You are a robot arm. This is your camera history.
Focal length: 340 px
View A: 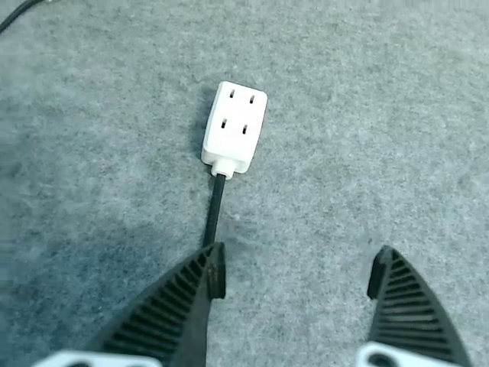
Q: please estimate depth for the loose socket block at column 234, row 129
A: 19.5 centimetres.
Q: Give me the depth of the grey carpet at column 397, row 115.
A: 25.2 centimetres.
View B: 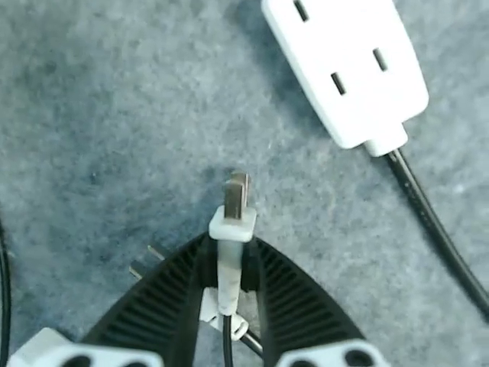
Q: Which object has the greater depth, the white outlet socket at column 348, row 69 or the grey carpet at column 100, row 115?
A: The grey carpet.
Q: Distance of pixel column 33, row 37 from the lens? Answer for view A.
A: 21.7 centimetres.
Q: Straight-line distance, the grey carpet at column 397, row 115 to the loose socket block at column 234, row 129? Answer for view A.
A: 13.0 centimetres.
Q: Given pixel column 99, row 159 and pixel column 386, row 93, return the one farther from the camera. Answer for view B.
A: Pixel column 99, row 159.
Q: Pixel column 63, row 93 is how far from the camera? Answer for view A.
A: 20.4 centimetres.
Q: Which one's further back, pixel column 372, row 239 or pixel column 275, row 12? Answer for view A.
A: Pixel column 275, row 12.
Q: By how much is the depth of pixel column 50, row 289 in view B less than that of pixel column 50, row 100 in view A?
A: 4.1 centimetres.
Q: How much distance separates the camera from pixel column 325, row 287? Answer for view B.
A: 13.0 centimetres.
